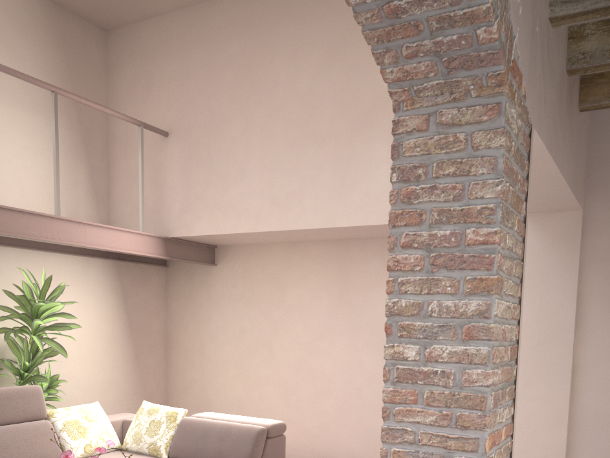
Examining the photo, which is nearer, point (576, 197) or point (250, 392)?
point (576, 197)

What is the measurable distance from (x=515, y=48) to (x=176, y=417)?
140 inches

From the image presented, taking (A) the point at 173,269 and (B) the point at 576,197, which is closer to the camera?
(B) the point at 576,197

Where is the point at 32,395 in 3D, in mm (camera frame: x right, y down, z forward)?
(-2001, 1192, 4220)

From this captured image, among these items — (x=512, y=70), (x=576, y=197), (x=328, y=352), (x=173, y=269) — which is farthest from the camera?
(x=173, y=269)

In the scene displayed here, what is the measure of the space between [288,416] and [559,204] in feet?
10.8

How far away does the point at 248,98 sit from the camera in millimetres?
5579

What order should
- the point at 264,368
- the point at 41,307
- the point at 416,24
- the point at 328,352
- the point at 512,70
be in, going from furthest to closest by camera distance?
the point at 264,368 → the point at 328,352 → the point at 41,307 → the point at 512,70 → the point at 416,24

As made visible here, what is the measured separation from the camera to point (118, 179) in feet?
20.8

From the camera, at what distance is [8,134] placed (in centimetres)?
553

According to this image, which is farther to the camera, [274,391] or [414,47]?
[274,391]

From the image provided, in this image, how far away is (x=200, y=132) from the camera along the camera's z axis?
582cm

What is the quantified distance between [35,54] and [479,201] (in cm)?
505

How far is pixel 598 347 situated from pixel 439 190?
2.43m

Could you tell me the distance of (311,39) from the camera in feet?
17.4

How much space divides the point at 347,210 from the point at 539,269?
63.3 inches

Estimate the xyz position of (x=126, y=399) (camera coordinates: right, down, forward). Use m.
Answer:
(-1.91, 1.77, 6.09)

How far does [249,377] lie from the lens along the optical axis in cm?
602

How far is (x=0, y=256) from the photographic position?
5.17m

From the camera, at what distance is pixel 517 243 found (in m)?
2.20

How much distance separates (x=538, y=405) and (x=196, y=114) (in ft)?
13.0

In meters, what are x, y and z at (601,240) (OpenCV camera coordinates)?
(1.95, 0.07, 3.90)

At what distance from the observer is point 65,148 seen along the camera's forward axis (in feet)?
19.7
